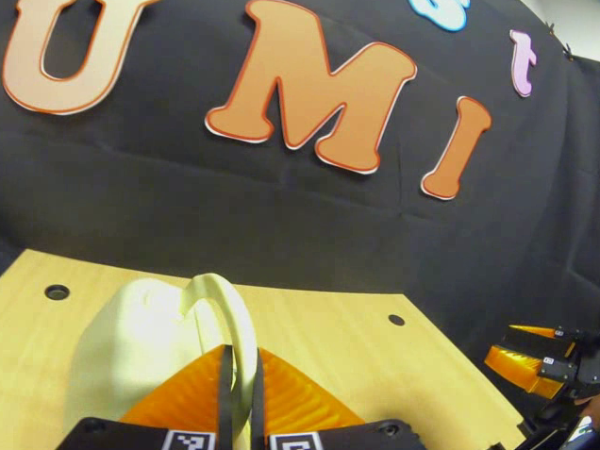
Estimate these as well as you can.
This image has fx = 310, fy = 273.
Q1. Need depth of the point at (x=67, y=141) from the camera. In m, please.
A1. 0.426 metres

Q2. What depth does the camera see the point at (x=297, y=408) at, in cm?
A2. 8.9 centimetres

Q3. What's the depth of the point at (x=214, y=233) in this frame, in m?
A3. 0.648 metres

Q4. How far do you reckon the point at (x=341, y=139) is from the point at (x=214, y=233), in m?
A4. 0.363 metres

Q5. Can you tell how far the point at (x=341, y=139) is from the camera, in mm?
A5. 614 millimetres

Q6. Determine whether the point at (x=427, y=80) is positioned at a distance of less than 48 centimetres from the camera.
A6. Nope

